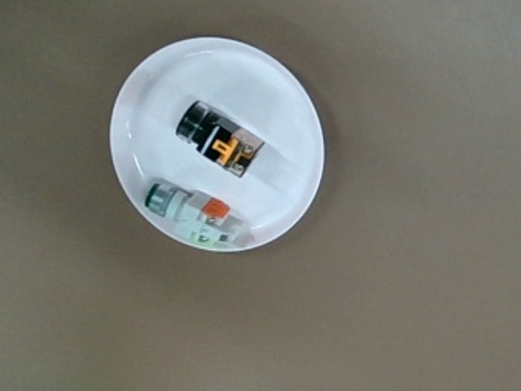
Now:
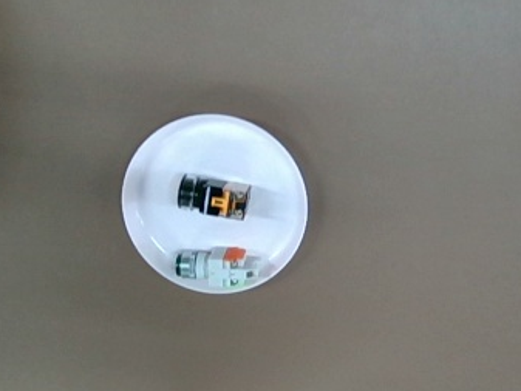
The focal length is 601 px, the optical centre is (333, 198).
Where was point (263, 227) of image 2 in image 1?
[259, 193]
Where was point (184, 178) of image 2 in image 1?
[195, 104]
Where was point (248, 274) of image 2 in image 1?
[221, 236]
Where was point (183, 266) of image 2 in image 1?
[155, 199]
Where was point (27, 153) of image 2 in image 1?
[32, 3]
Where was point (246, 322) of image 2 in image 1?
[199, 283]
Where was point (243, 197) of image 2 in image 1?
[251, 152]
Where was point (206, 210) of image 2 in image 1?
[204, 150]
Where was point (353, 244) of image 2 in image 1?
[347, 251]
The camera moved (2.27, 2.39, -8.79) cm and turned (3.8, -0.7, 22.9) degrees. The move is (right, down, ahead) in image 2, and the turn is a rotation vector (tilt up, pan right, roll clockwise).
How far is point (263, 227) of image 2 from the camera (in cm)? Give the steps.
In image 1: (259, 193)
Lens distortion: small
Corrected for the turn = (259, 193) rotated by (-3.8, 0.7, -22.9) degrees = (278, 260)
Parallax in y = 260 − 227 = 33 px
Pixels from centre = 260 − 198 = 62 px
Depth = (focal length × move down − pixels from centre × move ahead) ÷ parallax = (601 × 2.39 − 62 × (-8.79)) ÷ 33 = (1436.39 − (-544.98)) ÷ 33 = 1981.37 ÷ 33 = 60.0 cm
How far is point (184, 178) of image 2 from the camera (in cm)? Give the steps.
In image 1: (195, 104)
Lens distortion: small
Corrected for the turn = (195, 104) rotated by (-3.8, 0.7, -22.9) degrees = (186, 203)
Parallax in y = 203 − 178 = 25 px
Pixels from centre = 203 − 198 = 5 px
Depth = (focal length × move down − pixels from centre × move ahead) ÷ parallax = (601 × 2.39 − 5 × (-8.79)) ÷ 25 = (1436.39 − (-43.95)) ÷ 25 = 1480.34 ÷ 25 = 59.2 cm
